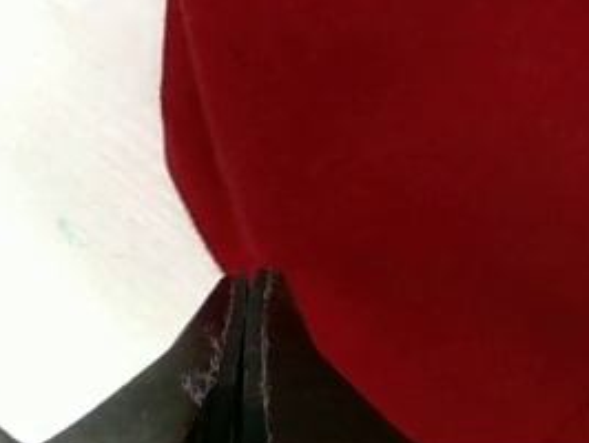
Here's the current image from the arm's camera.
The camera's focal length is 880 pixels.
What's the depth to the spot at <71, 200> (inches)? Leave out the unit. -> 8.7
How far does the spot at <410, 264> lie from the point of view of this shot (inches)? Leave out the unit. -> 7.3
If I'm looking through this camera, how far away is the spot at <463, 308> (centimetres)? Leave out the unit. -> 18.5
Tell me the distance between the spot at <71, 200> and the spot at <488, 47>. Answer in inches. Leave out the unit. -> 4.4
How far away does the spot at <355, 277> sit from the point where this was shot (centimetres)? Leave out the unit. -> 19.2
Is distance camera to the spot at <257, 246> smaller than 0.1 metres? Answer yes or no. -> no
